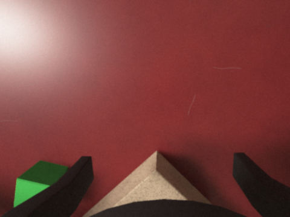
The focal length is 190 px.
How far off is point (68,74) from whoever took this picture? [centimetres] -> roughly 20.2 cm
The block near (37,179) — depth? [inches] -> roughly 7.6 in
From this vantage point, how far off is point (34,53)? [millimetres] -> roughly 200 mm
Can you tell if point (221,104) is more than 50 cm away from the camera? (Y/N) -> N
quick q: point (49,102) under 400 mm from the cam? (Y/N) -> Y
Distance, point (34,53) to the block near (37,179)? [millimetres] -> roughly 125 mm
